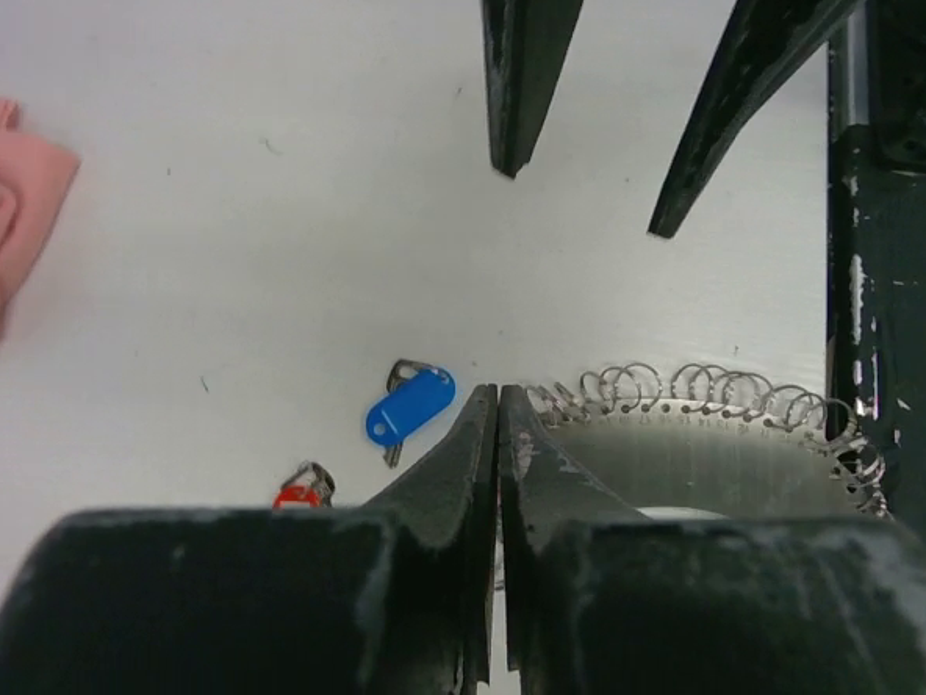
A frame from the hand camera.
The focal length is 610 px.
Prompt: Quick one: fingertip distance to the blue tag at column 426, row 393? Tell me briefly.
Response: About 14.9 cm.

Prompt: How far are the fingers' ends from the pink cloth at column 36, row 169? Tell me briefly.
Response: Something like 31.4 cm.

